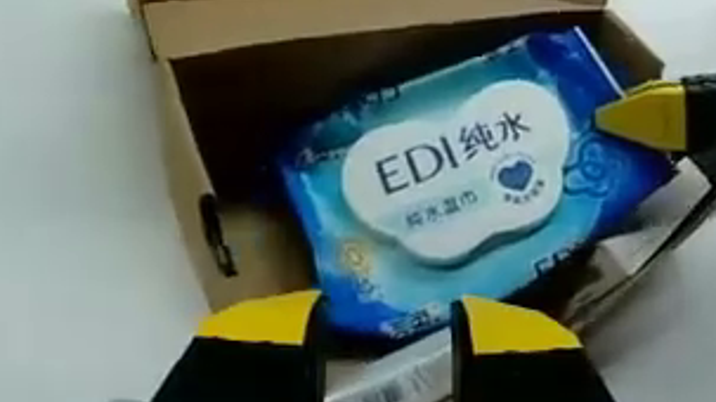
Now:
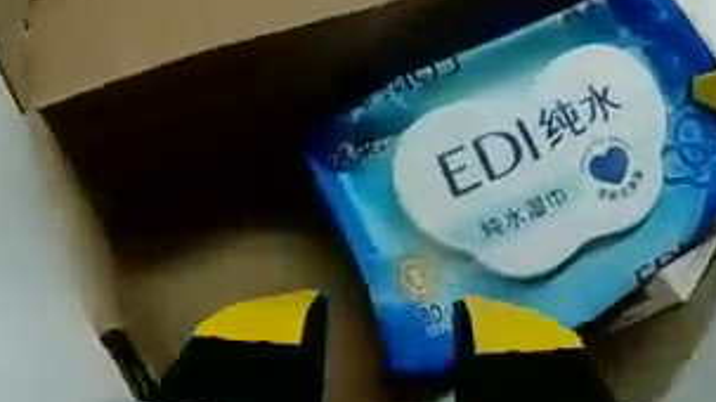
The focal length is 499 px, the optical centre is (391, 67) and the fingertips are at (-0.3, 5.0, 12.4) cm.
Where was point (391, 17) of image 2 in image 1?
[389, 45]
